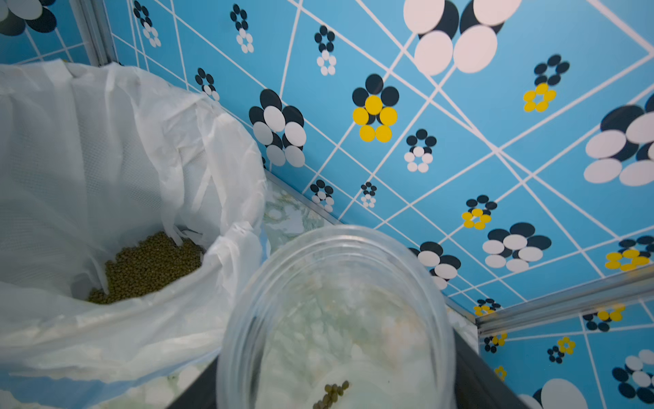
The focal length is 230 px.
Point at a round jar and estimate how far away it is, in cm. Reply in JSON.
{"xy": [339, 301], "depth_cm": 10.9}
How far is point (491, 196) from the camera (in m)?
0.453
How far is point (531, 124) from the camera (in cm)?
35.9
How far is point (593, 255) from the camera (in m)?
0.449
